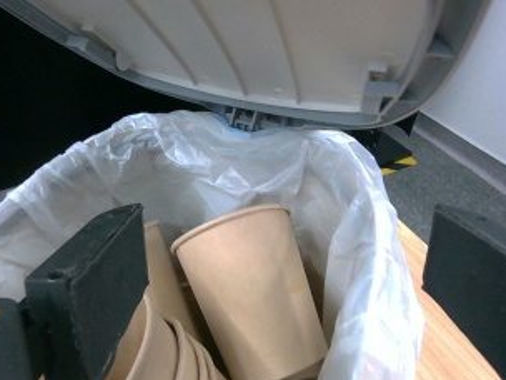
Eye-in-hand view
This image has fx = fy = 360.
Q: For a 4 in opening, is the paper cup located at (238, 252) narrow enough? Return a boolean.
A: True
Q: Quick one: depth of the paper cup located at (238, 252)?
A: About 182 mm from the camera.
